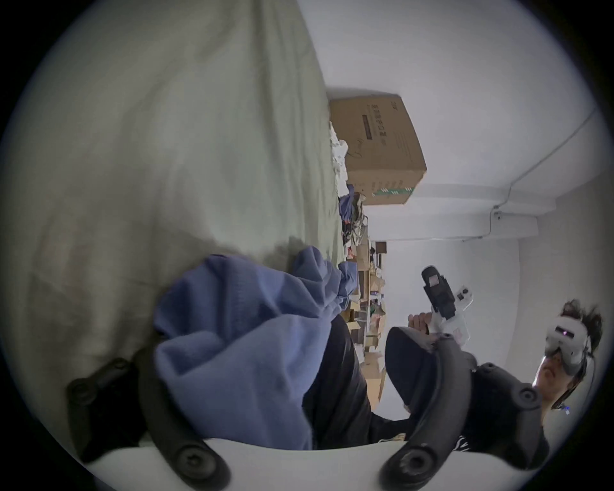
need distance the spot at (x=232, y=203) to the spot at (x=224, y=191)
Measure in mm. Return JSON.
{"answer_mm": 12}

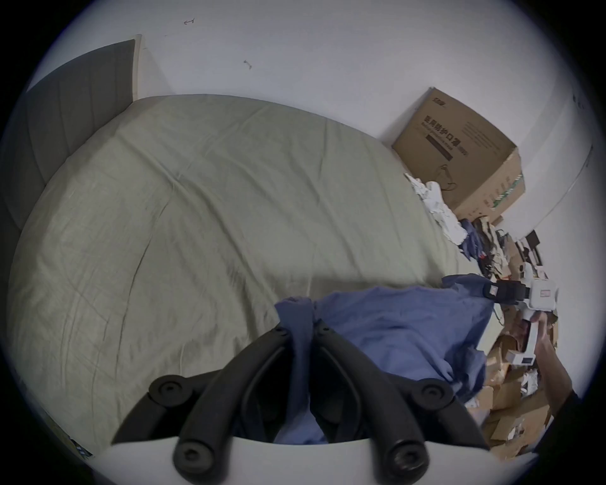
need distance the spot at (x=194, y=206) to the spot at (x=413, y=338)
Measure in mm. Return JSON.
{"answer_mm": 410}

